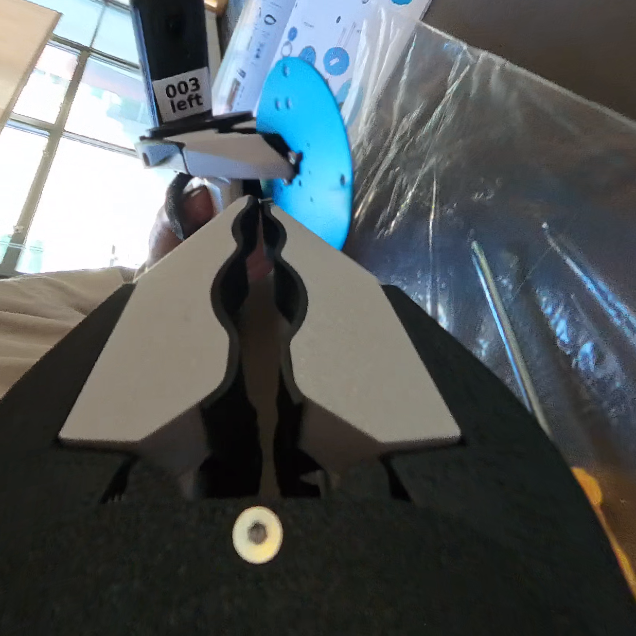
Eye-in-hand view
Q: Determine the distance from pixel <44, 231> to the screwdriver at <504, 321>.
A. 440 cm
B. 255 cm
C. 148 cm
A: B
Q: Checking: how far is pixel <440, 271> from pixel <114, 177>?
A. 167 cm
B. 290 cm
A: B
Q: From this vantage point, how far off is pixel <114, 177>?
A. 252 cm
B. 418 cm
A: A
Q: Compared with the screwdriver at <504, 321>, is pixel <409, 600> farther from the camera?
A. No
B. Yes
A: A
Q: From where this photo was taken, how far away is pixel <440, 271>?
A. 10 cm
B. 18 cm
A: B
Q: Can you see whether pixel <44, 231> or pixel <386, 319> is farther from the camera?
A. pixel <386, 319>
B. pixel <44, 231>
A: B
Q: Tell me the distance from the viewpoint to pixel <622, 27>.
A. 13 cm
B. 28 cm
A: A
